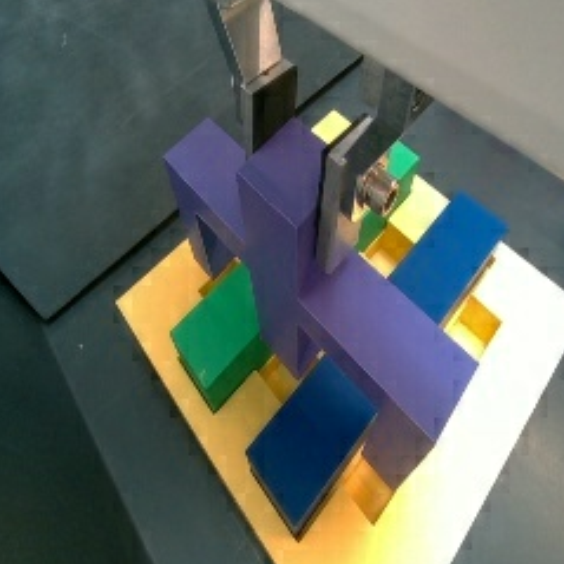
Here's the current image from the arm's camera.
Operator: what depth is the spot at x=53, y=227 at
Answer in cm.
Robot: Estimated at 30.9 cm.
Operator: Please give distance of the spot at x=208, y=88 from the spot at x=88, y=333. Answer in cm.
Robot: About 21.0 cm, straight-line.
Operator: Which lies at the greater depth: the spot at x=208, y=88 or the spot at x=197, y=194?
Robot: The spot at x=208, y=88.
Operator: Work out whether the spot at x=385, y=97 or the spot at x=374, y=546 is the more distant one.
Robot: The spot at x=374, y=546 sits farther back.
Operator: how far away is the spot at x=116, y=357 from the camera in this shot
Answer in cm.
Robot: It's roughly 30.1 cm from the lens.
Operator: Find the distance between the spot at x=88, y=333 and the camera. Answer in cm.
Robot: 31.1 cm or so.
Operator: how far is the spot at x=53, y=227 from the spot at x=374, y=546 in real life
Answer in cm.
Robot: About 30.3 cm.
